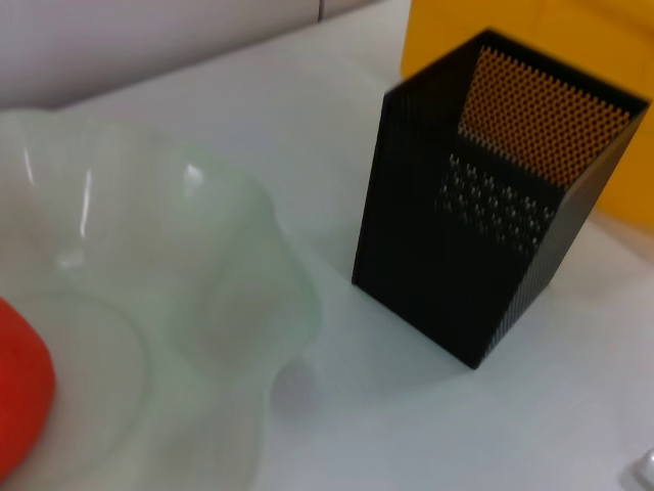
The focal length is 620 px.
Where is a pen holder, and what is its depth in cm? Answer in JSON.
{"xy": [480, 205], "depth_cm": 21.4}
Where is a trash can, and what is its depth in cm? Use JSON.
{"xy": [450, 215], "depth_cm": 22.7}
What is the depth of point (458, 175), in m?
0.21
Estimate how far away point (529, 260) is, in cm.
21.2
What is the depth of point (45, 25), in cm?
34.2
